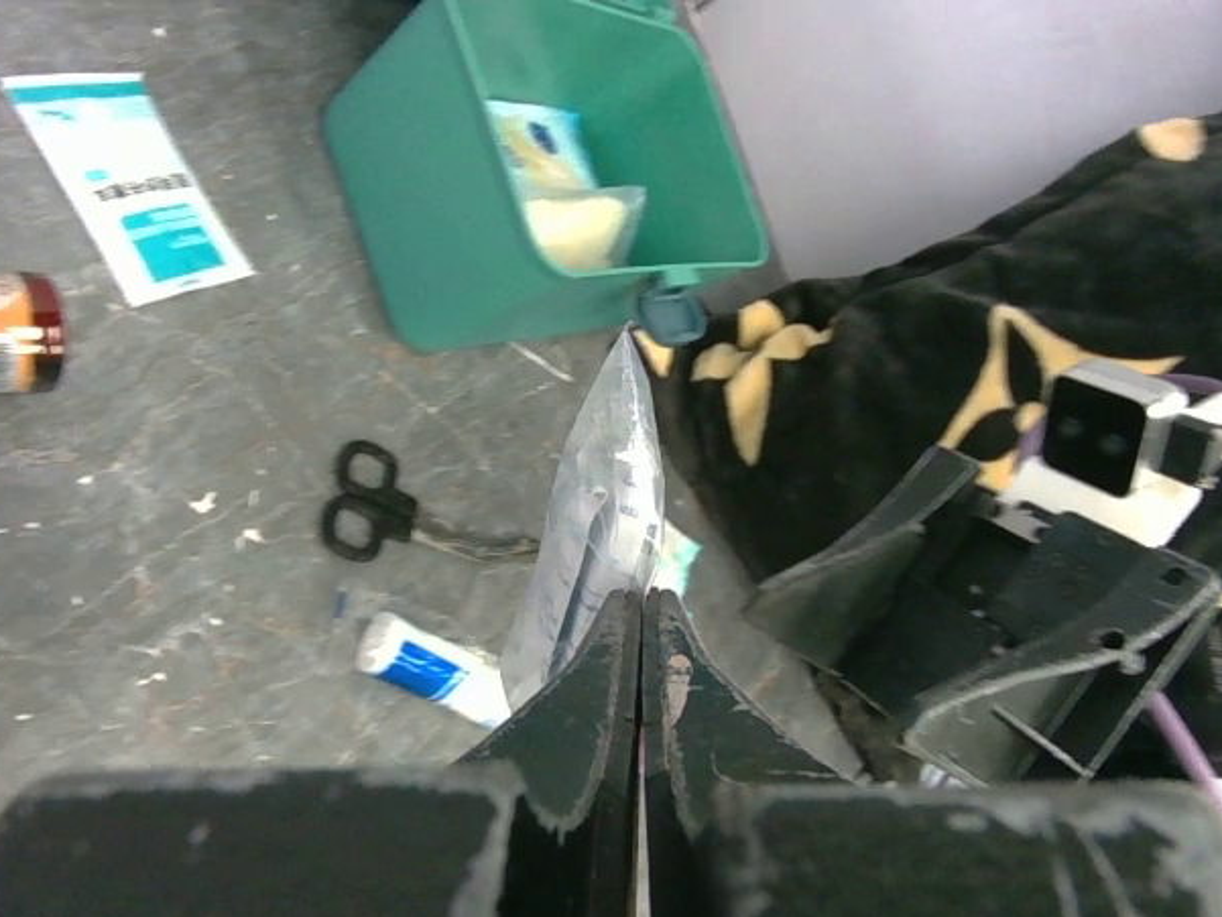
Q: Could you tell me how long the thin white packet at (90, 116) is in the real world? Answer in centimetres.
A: 10.4 centimetres
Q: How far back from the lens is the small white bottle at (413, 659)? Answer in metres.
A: 0.411 metres
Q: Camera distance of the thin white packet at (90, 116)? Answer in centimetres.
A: 38.3 centimetres
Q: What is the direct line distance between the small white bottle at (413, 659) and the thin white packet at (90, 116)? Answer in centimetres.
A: 28.0 centimetres
